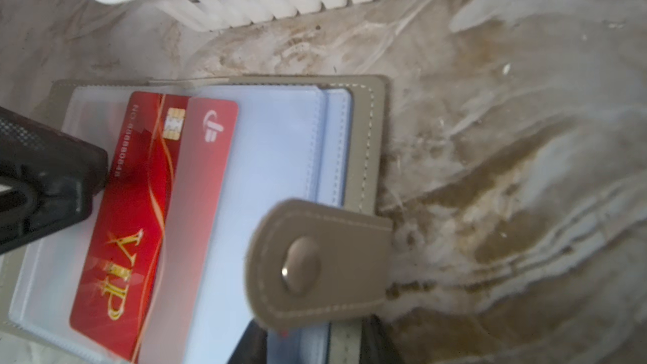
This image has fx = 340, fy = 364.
Q1. From fingertips to the red VIP card seen at 148,231, what's the distance?
a) 17 millimetres b) 136 millimetres c) 34 millimetres d) 68 millimetres
A1. d)

